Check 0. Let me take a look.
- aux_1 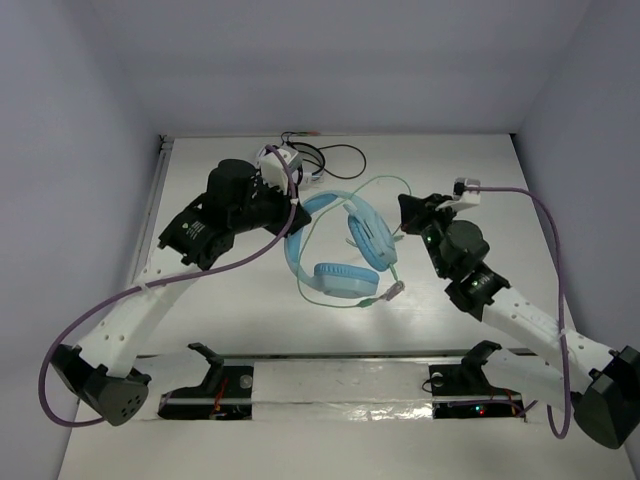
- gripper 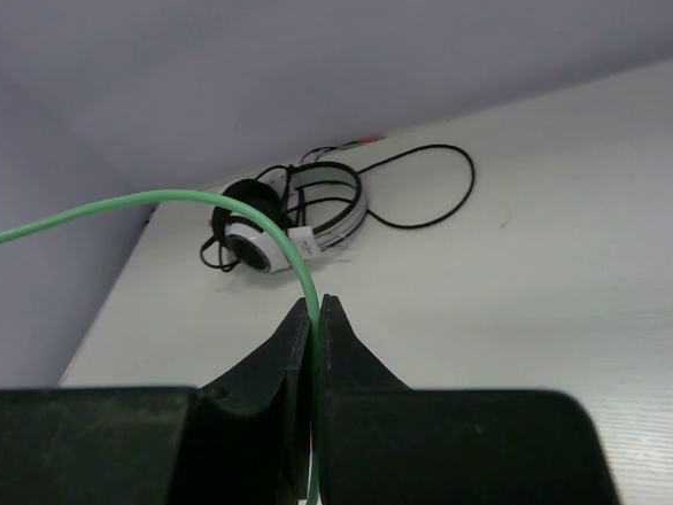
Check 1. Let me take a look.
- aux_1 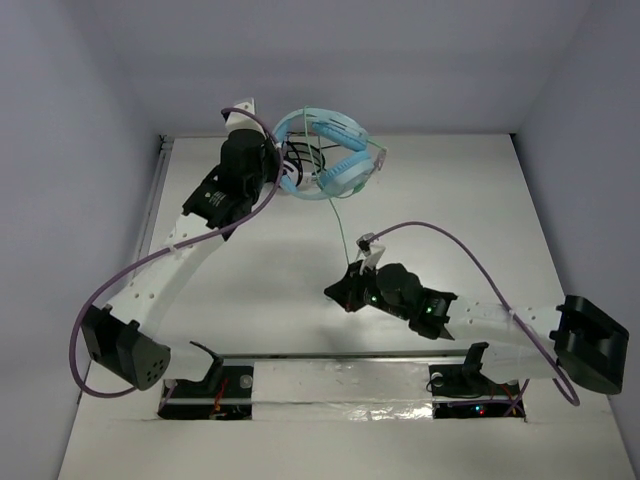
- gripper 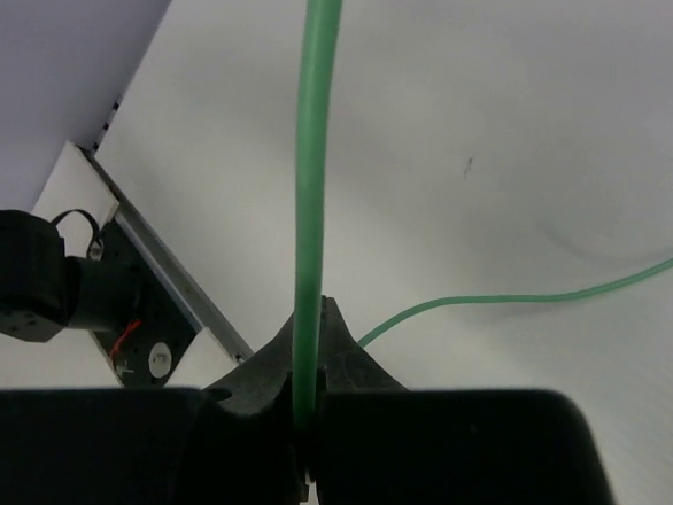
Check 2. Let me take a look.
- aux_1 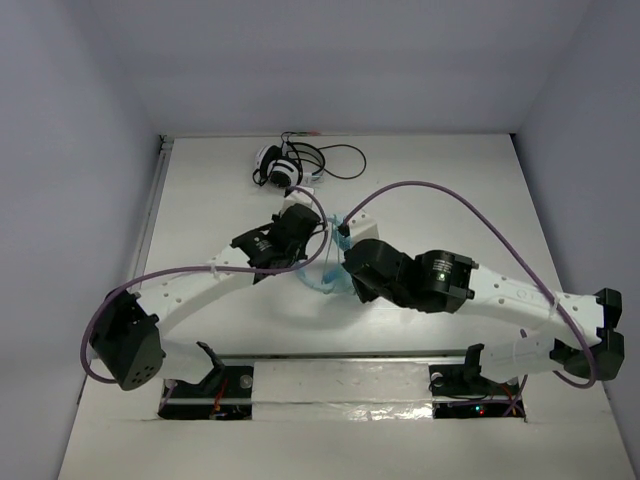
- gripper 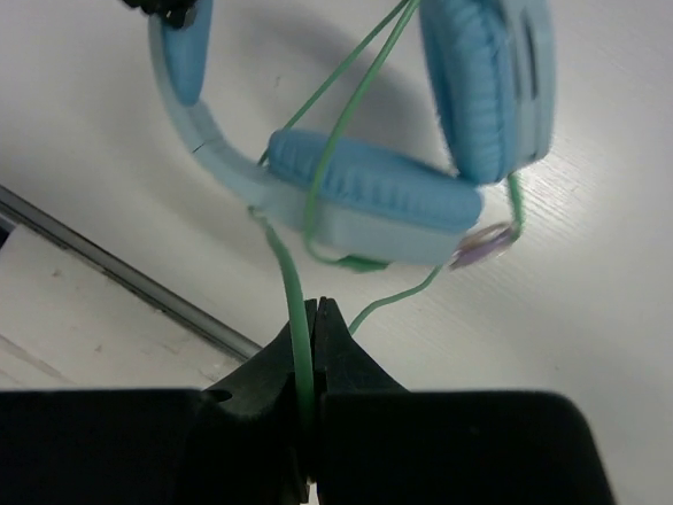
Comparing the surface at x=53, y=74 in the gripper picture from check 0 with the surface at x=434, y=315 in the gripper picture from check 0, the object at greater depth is the surface at x=53, y=74 in the gripper picture from check 0.
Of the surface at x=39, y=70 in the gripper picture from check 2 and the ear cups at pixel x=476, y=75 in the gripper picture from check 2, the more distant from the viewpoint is the surface at x=39, y=70 in the gripper picture from check 2.
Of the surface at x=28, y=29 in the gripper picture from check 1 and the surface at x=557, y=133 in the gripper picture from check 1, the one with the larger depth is the surface at x=28, y=29 in the gripper picture from check 1.
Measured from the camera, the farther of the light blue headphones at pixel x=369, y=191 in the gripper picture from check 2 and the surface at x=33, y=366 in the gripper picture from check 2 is the surface at x=33, y=366 in the gripper picture from check 2.
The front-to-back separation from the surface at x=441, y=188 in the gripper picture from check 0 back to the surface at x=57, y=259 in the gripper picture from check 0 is 24 centimetres.
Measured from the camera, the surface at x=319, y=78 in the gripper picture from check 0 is 62 centimetres away.
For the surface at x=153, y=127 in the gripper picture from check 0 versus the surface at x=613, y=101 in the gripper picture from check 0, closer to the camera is the surface at x=613, y=101 in the gripper picture from check 0.
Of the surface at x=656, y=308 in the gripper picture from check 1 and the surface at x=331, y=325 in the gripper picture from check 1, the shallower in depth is the surface at x=331, y=325 in the gripper picture from check 1.
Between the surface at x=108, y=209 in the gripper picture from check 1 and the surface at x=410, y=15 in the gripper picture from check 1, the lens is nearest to the surface at x=410, y=15 in the gripper picture from check 1.
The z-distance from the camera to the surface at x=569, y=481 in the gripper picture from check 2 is 3 centimetres.
